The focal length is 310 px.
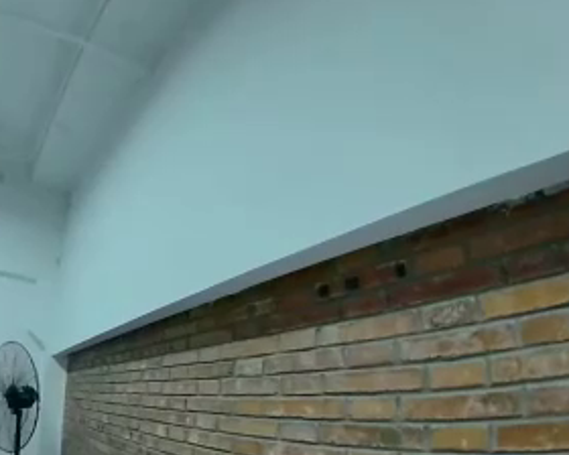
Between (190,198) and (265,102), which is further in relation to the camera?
(190,198)

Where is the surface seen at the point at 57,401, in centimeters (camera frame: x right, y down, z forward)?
(-185.6, 142.6, 181.9)

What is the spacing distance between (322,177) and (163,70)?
1584mm

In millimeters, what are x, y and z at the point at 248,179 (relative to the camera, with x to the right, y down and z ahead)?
(-102, -145, 982)

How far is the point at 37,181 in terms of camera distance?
2.554 metres

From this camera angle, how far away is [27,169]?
257.0cm

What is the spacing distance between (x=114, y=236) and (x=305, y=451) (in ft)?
4.875

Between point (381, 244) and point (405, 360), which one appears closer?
point (405, 360)

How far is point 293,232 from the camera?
802 mm

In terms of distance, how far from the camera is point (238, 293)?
41.19 inches

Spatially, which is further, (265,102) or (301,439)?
(265,102)

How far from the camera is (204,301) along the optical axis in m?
1.042

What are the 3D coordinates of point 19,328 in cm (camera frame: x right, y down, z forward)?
(-223.9, 75.2, 188.1)

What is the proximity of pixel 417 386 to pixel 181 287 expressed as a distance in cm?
76.1

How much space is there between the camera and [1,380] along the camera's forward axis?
1.293 meters

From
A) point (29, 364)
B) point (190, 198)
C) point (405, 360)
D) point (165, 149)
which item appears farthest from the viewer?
point (29, 364)

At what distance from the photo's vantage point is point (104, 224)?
1.777m

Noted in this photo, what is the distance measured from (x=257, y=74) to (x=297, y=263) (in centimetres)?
72.0

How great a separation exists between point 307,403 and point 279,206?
1.696ft

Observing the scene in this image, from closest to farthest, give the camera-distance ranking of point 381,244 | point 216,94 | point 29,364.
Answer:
1. point 381,244
2. point 216,94
3. point 29,364

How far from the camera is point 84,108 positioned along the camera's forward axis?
2121 mm

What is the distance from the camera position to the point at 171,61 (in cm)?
181.1

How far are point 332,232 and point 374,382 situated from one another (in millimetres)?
346
